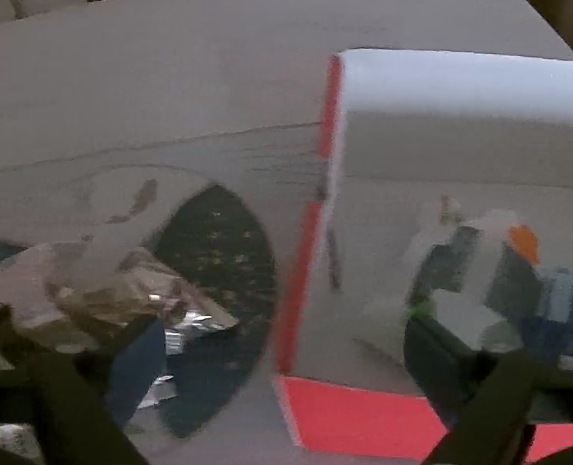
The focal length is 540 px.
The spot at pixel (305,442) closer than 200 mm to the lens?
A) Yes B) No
B
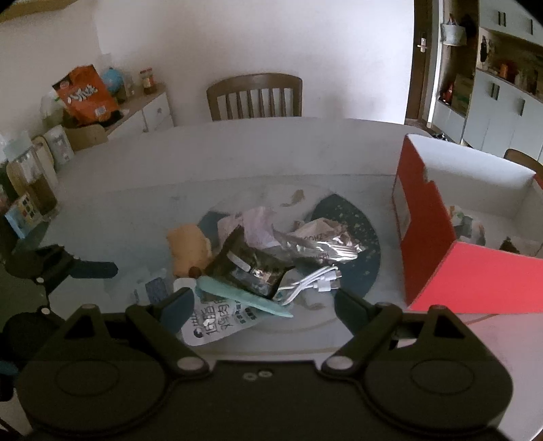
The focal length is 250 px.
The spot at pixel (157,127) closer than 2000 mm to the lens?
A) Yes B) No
A
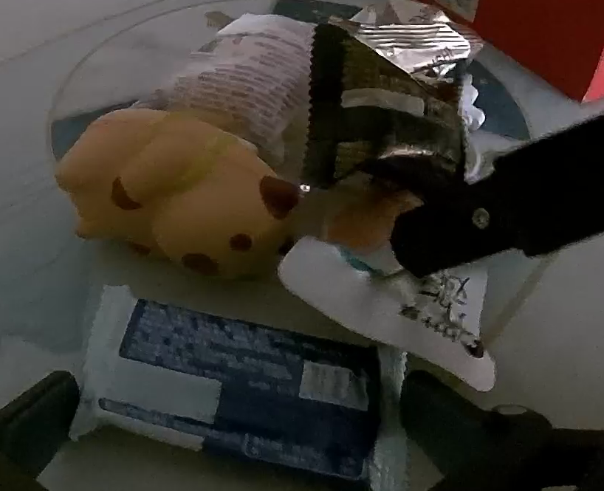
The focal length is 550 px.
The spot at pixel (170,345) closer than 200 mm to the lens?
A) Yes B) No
A
